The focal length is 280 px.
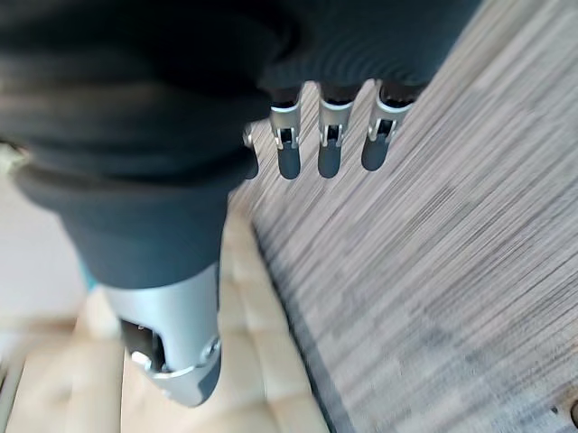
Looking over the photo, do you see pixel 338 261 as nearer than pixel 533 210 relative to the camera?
No

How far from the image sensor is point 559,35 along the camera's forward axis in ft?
1.719

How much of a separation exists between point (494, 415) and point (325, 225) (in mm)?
560

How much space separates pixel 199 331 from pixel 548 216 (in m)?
0.651

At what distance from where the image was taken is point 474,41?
2.109ft

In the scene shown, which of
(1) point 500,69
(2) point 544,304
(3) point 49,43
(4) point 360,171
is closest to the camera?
(3) point 49,43

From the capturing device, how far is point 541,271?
1.610ft

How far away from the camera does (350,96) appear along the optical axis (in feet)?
0.416

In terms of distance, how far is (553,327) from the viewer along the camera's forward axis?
0.466 meters

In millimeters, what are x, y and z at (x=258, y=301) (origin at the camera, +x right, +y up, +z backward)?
(-56, -234, -925)

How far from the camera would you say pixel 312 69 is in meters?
0.069

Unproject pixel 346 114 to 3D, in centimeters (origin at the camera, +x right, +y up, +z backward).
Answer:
(3.5, 5.7, -14.2)

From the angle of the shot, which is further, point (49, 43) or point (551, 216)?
point (551, 216)

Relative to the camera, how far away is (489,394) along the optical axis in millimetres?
511

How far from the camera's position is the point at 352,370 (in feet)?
2.379

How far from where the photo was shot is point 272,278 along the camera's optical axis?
101.4cm

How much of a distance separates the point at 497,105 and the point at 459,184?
17.3cm

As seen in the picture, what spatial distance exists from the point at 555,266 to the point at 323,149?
0.553 metres

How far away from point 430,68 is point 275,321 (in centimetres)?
88.7

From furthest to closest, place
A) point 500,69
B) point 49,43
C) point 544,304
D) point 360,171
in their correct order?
point 360,171, point 500,69, point 544,304, point 49,43

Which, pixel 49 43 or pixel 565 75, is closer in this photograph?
pixel 49 43

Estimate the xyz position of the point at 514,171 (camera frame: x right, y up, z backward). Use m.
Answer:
(0.454, 0.111, -0.545)

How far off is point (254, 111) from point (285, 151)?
9.2 cm
